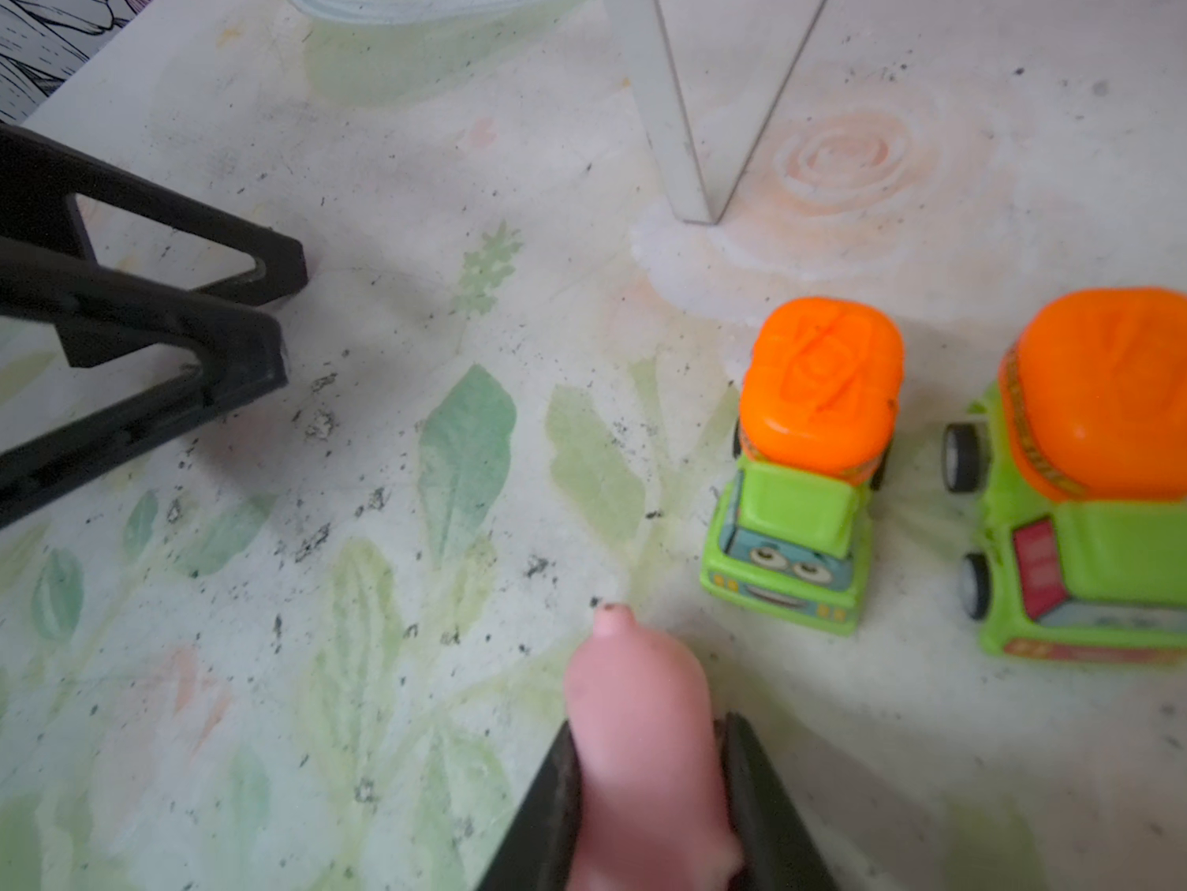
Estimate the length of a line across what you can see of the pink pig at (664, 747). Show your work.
Real size ~ 2.2 cm
Opposite edges: (576, 749), (716, 746)
Apparent size = sqrt((716 - 576)**2 + (749 - 746)**2) = 140 px
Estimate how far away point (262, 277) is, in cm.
18.7
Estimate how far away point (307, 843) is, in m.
0.117
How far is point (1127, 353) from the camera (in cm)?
7.2
